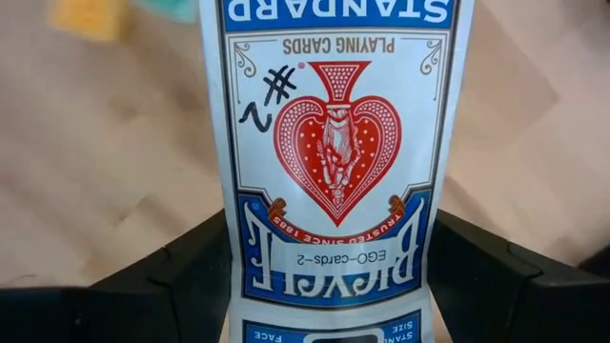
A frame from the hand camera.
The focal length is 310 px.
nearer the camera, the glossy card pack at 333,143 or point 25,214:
the glossy card pack at 333,143
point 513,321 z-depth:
0.062 meters
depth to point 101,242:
0.259 meters
